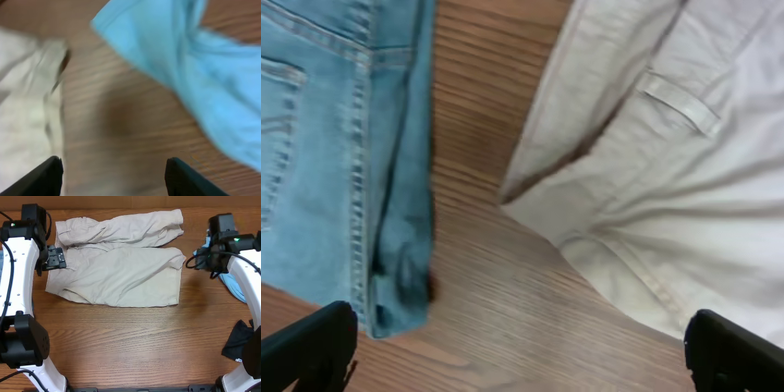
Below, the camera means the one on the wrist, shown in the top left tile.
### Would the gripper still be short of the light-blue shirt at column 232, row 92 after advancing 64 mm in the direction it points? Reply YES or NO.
YES

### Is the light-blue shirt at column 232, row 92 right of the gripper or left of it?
right

